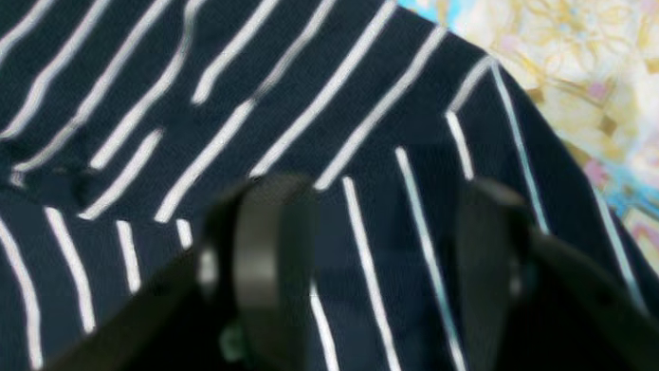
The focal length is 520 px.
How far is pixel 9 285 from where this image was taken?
252 millimetres

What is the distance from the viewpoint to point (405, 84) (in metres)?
0.240

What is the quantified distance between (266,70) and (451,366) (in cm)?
15.9

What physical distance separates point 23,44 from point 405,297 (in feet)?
0.756

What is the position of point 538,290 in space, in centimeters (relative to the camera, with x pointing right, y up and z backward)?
(3.6, -1.8, -8.5)

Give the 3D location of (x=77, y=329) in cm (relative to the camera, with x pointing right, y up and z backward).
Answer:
(-11.3, -6.6, -24.0)

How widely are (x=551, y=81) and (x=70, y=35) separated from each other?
23.4 centimetres

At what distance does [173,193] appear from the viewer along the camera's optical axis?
0.814 ft

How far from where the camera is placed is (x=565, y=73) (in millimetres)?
228

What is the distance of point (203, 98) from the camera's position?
258 mm

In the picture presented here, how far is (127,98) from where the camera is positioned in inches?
10.48

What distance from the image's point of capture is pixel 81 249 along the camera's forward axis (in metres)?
0.249

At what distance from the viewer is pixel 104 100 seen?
26.8 centimetres

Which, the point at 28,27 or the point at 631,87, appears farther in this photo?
the point at 28,27

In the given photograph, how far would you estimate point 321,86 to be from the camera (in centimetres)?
24.8

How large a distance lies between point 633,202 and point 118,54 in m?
0.250

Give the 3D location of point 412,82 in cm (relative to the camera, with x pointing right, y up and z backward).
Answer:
(3.9, 4.6, -23.9)

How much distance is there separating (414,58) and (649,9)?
10.6cm
